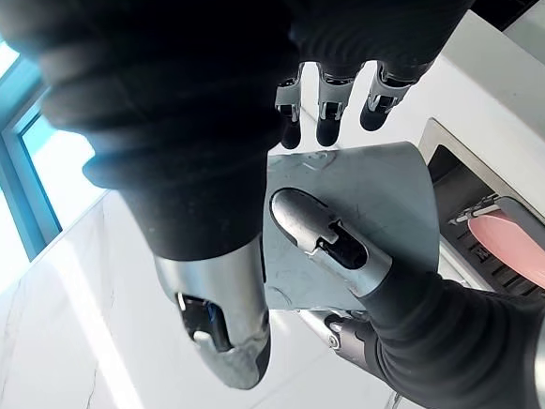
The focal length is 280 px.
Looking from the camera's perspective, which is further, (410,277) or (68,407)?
(68,407)

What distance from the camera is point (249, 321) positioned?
77 mm

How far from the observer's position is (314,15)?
0.062 m

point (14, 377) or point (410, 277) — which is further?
point (14, 377)

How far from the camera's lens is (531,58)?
0.244 meters

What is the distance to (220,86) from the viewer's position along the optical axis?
0.164 feet

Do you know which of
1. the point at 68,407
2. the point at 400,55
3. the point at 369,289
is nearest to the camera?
the point at 400,55

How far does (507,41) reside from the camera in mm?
252

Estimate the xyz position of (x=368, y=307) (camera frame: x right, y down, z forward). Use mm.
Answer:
(41, 44, 121)

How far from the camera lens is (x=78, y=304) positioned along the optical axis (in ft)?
2.632

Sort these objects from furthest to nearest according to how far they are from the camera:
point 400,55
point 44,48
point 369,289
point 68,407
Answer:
point 68,407, point 369,289, point 400,55, point 44,48

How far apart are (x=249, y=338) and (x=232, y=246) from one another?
0.031 metres

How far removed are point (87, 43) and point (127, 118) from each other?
12 mm

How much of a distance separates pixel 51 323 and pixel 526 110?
3.571ft

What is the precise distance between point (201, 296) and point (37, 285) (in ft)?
3.475

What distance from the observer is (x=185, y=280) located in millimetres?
68

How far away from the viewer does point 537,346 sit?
0.108 m

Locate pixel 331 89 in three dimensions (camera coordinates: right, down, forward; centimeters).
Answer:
(2.9, -5.6, 14.1)

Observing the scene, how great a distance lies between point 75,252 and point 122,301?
239mm

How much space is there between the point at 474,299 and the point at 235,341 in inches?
4.11

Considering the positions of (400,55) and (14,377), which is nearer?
(400,55)

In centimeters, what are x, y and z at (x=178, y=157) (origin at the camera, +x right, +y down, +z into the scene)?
(-1.8, -0.9, 5.3)

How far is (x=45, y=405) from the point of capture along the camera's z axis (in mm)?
706
